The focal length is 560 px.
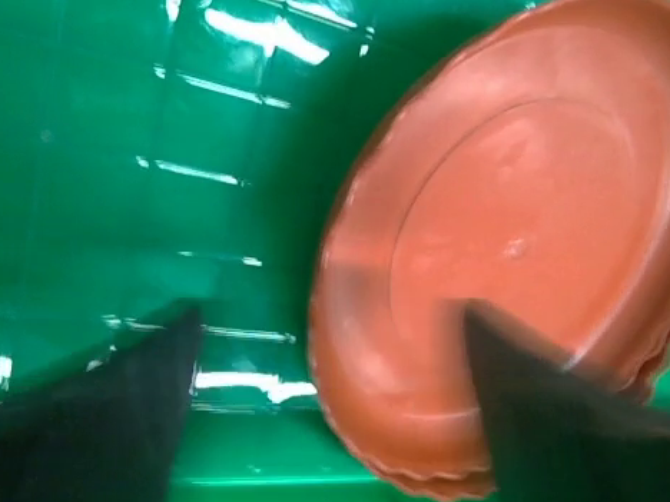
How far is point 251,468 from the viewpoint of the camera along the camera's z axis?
19.9 centimetres

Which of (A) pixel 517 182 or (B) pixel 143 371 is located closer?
(B) pixel 143 371

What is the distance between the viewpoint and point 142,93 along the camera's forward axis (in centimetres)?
14.9

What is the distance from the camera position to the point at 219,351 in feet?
0.59

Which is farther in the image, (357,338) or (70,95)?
(357,338)

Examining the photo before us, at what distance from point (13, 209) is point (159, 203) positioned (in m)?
0.04

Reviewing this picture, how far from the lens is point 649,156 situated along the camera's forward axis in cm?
20.6

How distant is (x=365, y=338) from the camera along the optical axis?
0.19 metres

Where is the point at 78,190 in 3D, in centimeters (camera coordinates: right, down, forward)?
(-6.9, -1.6, 15.1)

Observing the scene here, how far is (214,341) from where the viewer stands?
7.05 inches

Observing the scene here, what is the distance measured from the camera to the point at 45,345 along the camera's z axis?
6.34 inches

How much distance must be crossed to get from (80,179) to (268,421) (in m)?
0.10

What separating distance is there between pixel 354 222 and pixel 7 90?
9.8 cm

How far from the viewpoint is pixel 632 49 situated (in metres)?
0.18

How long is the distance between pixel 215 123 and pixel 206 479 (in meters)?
0.12

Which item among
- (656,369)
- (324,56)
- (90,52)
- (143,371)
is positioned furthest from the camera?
(656,369)

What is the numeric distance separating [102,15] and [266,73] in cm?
4.4

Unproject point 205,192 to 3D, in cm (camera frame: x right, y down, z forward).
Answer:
(-3.8, -1.7, 16.4)

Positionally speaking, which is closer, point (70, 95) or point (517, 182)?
point (70, 95)

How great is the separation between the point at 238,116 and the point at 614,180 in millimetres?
141

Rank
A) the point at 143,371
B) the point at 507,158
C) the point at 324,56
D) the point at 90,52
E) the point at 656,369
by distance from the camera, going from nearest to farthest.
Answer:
1. the point at 143,371
2. the point at 90,52
3. the point at 324,56
4. the point at 507,158
5. the point at 656,369

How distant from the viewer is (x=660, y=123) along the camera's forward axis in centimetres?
19.9

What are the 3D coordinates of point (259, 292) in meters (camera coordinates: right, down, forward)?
(-0.024, 0.013, 0.179)
